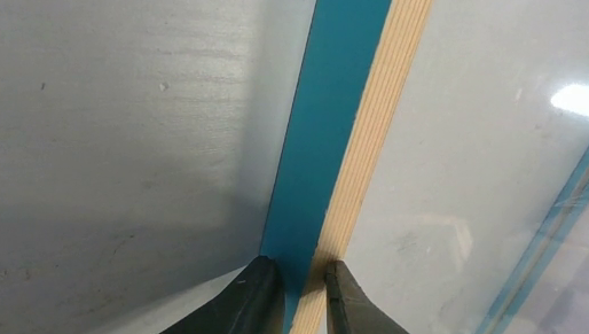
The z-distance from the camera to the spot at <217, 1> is 99 millimetres.
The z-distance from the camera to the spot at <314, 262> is 140 millimetres.
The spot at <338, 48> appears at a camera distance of 118 millimetres.
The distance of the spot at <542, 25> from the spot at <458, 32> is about 63 millimetres.
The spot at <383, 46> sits 115 millimetres from the camera.
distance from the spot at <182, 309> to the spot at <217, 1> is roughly 86 millimetres
